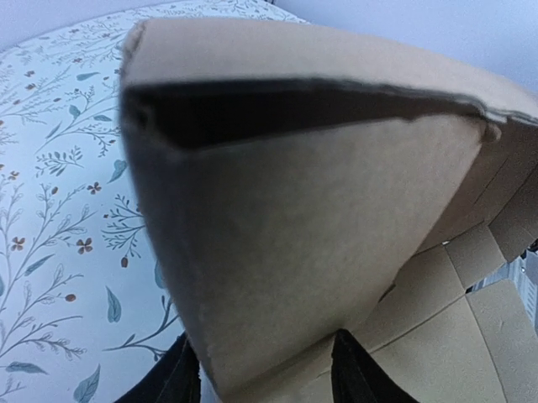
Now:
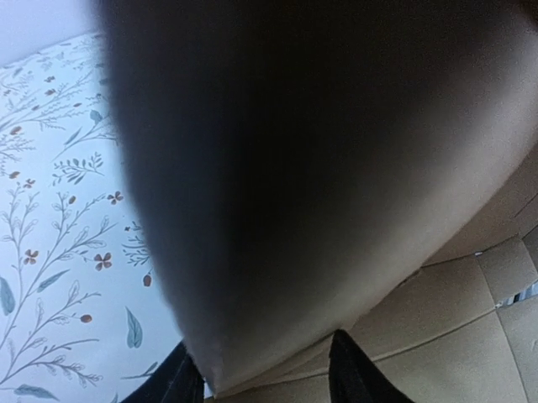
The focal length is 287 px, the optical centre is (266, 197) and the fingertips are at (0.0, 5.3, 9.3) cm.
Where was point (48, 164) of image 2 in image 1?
[31, 157]
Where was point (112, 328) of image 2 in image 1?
[93, 305]
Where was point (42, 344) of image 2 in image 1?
[31, 323]
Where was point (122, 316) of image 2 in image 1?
[102, 295]
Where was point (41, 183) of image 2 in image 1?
[25, 175]
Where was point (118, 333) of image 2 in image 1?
[99, 310]
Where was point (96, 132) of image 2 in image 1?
[75, 126]
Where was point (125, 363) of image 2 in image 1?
[106, 337]
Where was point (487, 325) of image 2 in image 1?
[458, 310]
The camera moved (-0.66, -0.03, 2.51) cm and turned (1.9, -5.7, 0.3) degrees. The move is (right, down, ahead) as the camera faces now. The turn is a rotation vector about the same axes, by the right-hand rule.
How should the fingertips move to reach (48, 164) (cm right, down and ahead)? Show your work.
In image 1: (31, 157)
Lens distortion: too large to triangulate
Depth ≈ 21.1 cm
Right of the camera ≈ -20.1 cm
Down from the camera ≈ -3.0 cm
Offset = (right, down, depth) − fingertips = (-20.1, -3.0, 21.1) − (0.0, 5.3, 9.3) = (-20.1, -8.3, 11.8) cm
Between the fingers? no
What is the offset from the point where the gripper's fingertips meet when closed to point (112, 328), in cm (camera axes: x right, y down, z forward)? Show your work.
In image 1: (93, 305)
Lens distortion: too large to triangulate
Depth ≈ 14.8 cm
Right of the camera ≈ -9.6 cm
Down from the camera ≈ 8.2 cm
Offset = (right, down, depth) − fingertips = (-9.6, 8.2, 14.8) − (0.0, 5.3, 9.3) = (-9.6, 2.9, 5.5) cm
Between the fingers? no
